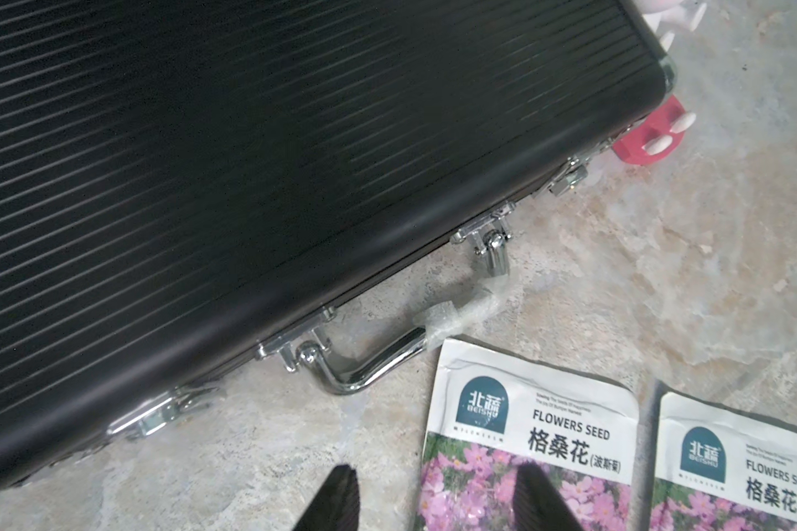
Question: How deep is the black case near [198, 130] relative to the fingertips, in the gripper's pointing direction in cm? Roughly is fine.
Answer: 8 cm ahead.

Question: In the wrist camera, up or down from the end effector centerline, how far is the black case near [198, 130] in cm? Roughly is fine.
Answer: Should be 7 cm up.

Question: Checking alignment with the black case near [198, 130]: does the arm go left or right?
Answer: I'm going with left.

